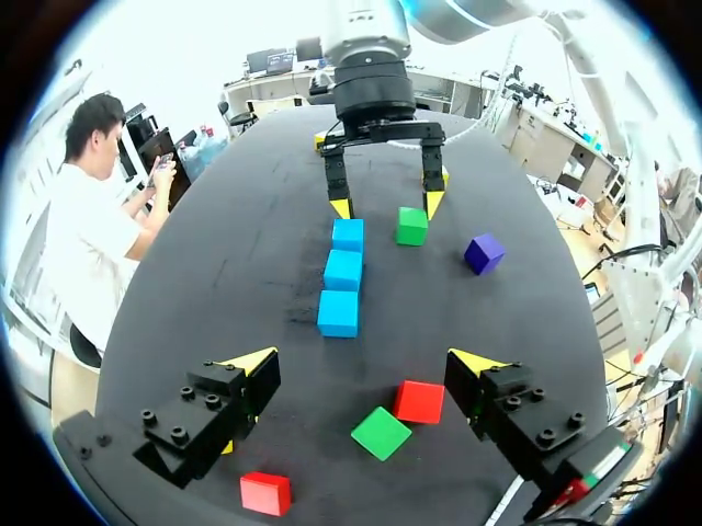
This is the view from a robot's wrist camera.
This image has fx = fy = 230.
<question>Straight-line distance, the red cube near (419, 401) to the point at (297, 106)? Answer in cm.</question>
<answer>81.7 cm</answer>
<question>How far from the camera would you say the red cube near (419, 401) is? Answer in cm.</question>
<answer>13.9 cm</answer>
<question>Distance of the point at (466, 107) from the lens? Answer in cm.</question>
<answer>210.0 cm</answer>
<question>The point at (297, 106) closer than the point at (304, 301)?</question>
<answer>no</answer>
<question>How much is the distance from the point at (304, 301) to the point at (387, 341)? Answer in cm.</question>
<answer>8.7 cm</answer>
